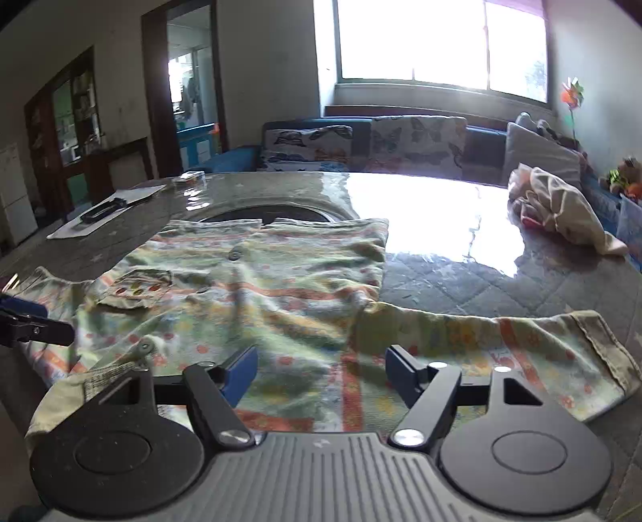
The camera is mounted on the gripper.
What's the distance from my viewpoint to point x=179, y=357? Roughly 19.8 cm from the viewpoint.
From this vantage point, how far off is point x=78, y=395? Roughly 15.2 cm from the viewpoint.
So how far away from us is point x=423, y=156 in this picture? Close to 160.1 cm.
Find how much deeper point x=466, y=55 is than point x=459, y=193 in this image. It's 134.6 cm farther away.
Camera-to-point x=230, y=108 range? Looks like 196.2 cm.
